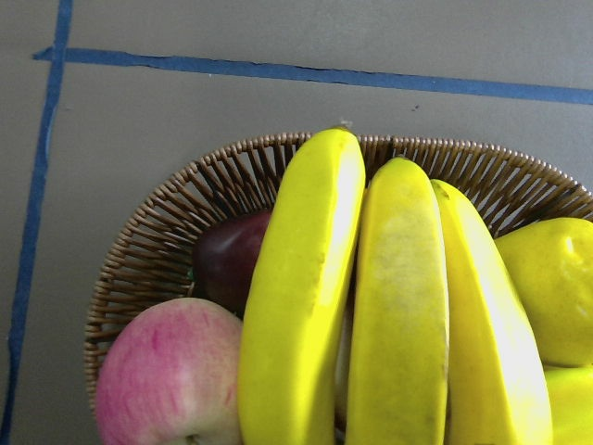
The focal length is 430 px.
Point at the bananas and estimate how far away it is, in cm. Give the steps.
Location: (399, 305)
Opposite edges: (354, 300), (449, 306)
Apparent size = √((449 - 354)² + (306 - 300)²) = 95 px
Actual size ≈ 3.8 cm
Depth = focal length × actual size / apparent size = 430 × 3.8 / 95 = 17.2 cm
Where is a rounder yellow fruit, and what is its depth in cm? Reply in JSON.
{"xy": [547, 286], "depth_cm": 20.1}
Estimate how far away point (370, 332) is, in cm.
17.2
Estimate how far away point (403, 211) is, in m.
0.190
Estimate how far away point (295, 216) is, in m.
0.182
